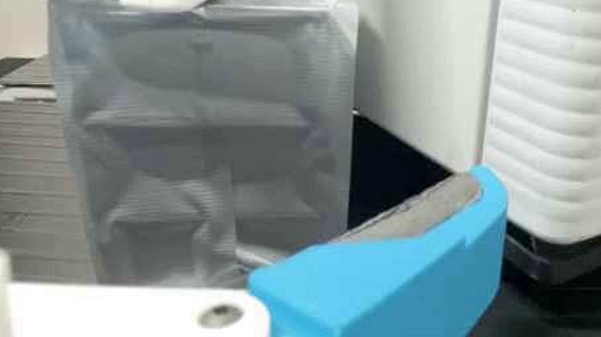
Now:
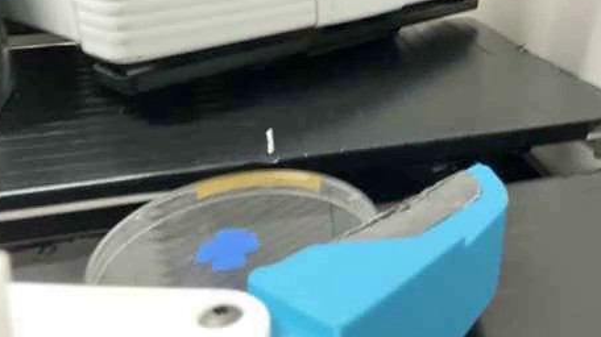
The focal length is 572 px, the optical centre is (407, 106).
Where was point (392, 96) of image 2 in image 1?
out of view
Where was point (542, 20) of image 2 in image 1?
out of view
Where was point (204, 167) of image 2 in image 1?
out of view
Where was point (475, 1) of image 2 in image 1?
out of view
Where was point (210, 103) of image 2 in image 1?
out of view
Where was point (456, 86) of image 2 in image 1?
out of view
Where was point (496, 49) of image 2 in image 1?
out of view
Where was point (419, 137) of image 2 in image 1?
out of view
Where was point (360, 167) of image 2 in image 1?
out of view
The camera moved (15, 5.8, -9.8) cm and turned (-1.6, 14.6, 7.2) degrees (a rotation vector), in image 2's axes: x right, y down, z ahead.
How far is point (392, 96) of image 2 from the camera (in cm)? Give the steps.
Match in image 1: out of view, so can't triangulate
Depth ≈ 35.0 cm
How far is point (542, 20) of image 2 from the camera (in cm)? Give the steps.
Match in image 1: out of view, so can't triangulate
Depth ≈ 48.0 cm
